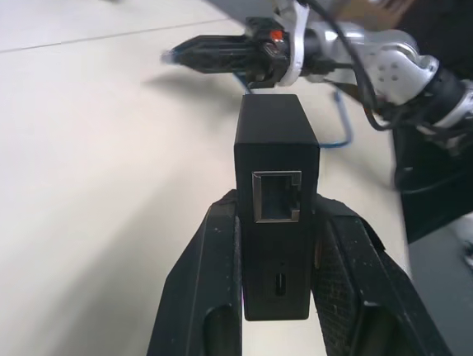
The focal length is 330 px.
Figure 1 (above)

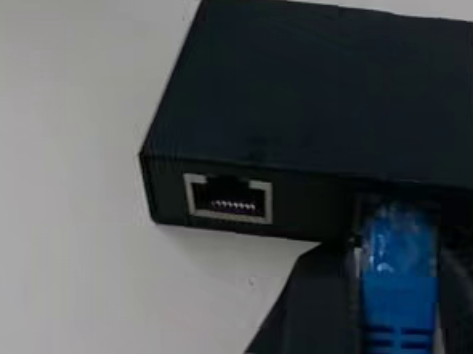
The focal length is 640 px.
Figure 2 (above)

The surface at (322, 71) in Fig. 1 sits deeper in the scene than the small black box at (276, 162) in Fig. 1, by 249 mm.
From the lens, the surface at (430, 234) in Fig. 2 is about 91 mm away.
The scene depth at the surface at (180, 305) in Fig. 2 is 106 mm.
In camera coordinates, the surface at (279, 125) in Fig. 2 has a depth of 104 mm.
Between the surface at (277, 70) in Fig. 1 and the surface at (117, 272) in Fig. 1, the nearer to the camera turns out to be the surface at (117, 272) in Fig. 1.
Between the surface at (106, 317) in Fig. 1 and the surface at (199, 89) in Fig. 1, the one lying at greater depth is the surface at (199, 89) in Fig. 1.
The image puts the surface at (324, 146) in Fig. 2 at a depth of 100 mm.
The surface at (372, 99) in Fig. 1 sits 324 mm from the camera.
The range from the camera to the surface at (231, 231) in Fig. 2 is 113 mm.
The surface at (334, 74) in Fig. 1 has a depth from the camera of 327 mm.
